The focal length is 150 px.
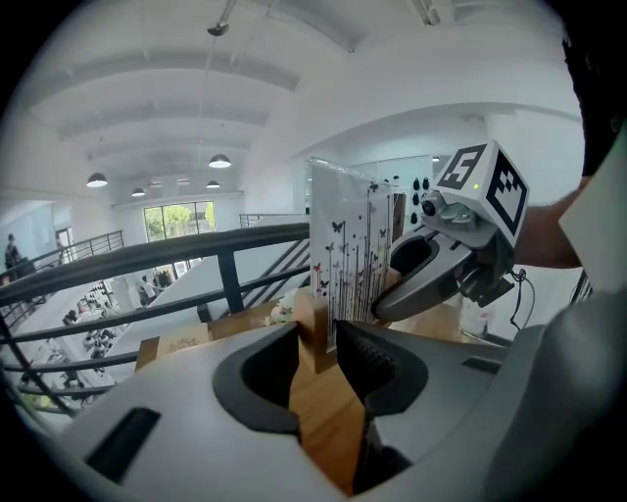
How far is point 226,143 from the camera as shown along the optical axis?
12.002ft

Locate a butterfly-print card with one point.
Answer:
[344,250]

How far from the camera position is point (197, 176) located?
4.349m

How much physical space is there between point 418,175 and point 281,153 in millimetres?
3080

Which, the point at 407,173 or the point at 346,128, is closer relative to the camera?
the point at 346,128

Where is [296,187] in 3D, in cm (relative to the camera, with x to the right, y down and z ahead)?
(-43.9, -145.0, 329.2)

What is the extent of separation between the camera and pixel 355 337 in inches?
2.86

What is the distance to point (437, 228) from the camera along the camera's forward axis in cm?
12.8

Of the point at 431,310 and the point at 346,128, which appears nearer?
the point at 431,310

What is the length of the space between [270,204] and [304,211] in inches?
43.62

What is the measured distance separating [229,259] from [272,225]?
211 mm

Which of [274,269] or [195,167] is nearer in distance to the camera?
[274,269]

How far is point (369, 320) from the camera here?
0.393 ft

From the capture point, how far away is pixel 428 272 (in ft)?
0.322

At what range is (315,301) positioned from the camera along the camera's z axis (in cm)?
8.8

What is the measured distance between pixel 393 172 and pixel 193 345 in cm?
412.7

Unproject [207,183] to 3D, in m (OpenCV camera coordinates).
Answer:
(-4.094, -2.506, 4.624)

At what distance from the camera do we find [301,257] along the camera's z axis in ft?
8.372
